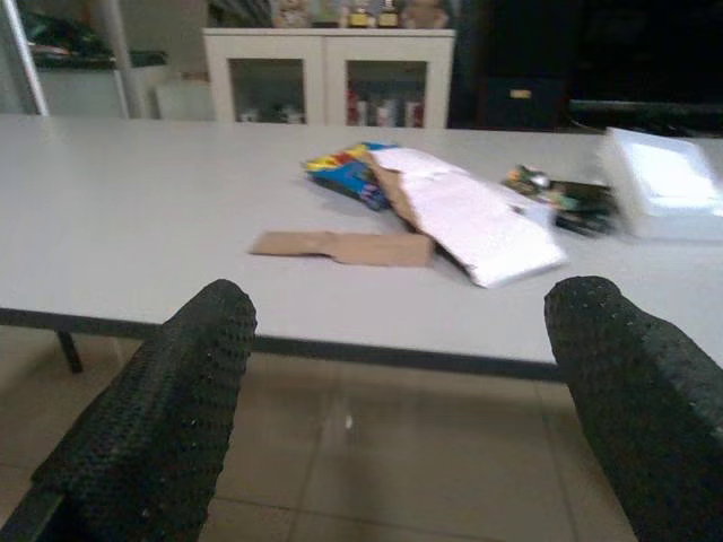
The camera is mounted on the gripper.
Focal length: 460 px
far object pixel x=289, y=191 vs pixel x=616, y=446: pixel x=289, y=191
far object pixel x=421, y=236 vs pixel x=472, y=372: pixel x=421, y=236
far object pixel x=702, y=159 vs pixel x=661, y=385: pixel x=702, y=159
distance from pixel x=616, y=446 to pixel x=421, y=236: 335 millimetres
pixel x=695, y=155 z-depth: 495 millimetres
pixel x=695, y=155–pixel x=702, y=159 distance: 9 millimetres
